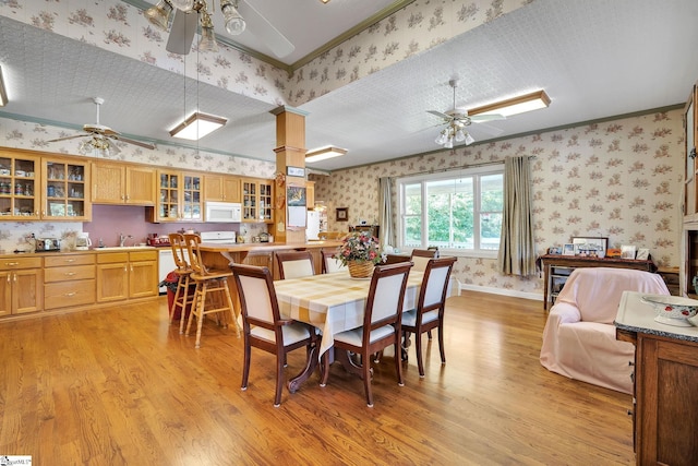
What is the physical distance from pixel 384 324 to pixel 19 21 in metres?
3.47

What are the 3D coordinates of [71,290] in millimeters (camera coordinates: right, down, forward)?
(-3882, 808, 4508)

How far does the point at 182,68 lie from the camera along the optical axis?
3172 mm

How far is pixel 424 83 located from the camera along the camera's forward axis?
345 cm

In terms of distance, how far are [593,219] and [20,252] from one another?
8.16 meters

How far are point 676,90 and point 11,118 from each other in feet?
27.6

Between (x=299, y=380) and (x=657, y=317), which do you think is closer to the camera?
(x=657, y=317)

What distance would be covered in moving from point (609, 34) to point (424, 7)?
1492 mm

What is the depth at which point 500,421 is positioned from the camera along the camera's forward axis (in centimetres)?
197

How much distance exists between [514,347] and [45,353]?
451 centimetres

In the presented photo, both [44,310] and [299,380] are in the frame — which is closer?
[299,380]

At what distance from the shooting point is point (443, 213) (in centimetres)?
662

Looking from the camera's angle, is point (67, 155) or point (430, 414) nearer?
point (430, 414)

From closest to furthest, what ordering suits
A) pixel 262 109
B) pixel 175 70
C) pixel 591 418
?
pixel 591 418, pixel 175 70, pixel 262 109

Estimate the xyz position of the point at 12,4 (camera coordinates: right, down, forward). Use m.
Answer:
(-2.45, -1.66, 2.35)

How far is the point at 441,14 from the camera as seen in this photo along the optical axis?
2.70 meters

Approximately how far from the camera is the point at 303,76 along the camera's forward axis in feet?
12.9

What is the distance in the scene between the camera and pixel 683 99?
156 inches

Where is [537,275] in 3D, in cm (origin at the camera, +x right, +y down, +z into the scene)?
(308, 70, 527)

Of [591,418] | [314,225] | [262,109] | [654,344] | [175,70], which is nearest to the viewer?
[654,344]

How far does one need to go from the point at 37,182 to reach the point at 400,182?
242 inches

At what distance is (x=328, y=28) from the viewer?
10.7 ft

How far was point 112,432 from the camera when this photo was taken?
187 centimetres
